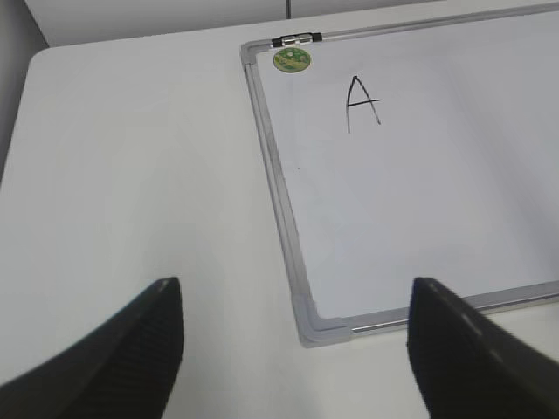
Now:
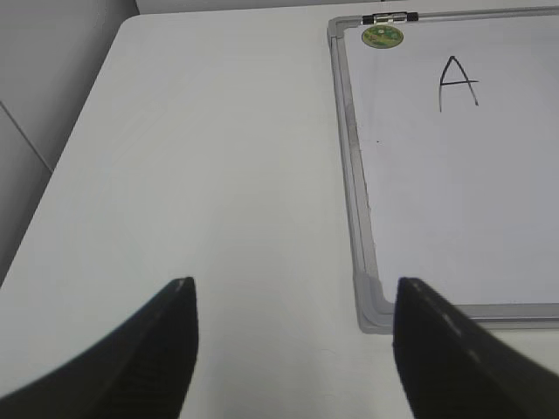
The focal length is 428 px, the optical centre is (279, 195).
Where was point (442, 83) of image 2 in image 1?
[348, 104]
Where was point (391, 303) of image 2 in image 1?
[324, 319]
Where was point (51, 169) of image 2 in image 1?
out of view
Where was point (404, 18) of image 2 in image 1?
[310, 39]
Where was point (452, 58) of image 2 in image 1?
[355, 78]
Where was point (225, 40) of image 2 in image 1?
[143, 73]
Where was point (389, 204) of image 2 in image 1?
[314, 228]
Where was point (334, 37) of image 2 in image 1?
[248, 64]
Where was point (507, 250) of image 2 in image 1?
[412, 257]
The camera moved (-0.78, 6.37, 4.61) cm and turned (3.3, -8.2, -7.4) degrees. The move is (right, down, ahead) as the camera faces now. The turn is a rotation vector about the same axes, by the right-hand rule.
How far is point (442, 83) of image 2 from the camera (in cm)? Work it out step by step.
In image 1: (348, 104)
Lens distortion: small
With the camera's turn undone = (348, 104) rotated by (-3.3, 8.2, 7.4) degrees = (422, 141)
Parallax in y = 141 - 83 = 58 px
Pixels from centre = 141 - 195 = -54 px
Depth = (focal length * move down - pixels from centre * move ahead) / parallax = (428 * 6.37 - (-54) * 4.61) / 58 = (2726.36 - (-248.94)) / 58 = 2975.3 / 58 = 51.3 cm
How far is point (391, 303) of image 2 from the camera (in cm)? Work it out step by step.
In image 1: (324, 319)
Lens distortion: small
With the camera's turn undone = (324, 319) rotated by (-3.3, 8.2, 7.4) degrees = (370, 358)
Parallax in y = 358 - 303 = 55 px
Pixels from centre = 358 - 195 = 163 px
Depth = (focal length * move down - pixels from centre * move ahead) / parallax = (428 * 6.37 - 163 * 4.61) / 55 = (2726.36 - 751.43) / 55 = 1974.93 / 55 = 35.9 cm
